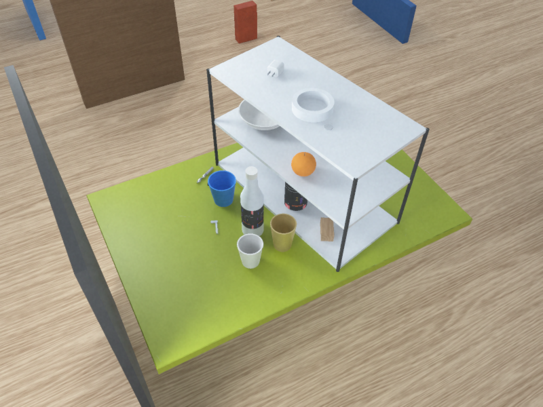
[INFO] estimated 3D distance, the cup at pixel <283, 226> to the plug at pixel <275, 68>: 0.41 metres
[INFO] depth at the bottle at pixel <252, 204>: 1.30 metres
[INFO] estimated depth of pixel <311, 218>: 1.44 metres
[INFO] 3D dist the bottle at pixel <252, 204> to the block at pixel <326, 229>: 0.22 metres
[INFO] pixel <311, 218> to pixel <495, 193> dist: 1.28 metres
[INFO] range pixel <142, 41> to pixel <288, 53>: 1.45 metres
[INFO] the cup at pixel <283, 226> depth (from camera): 1.37 metres
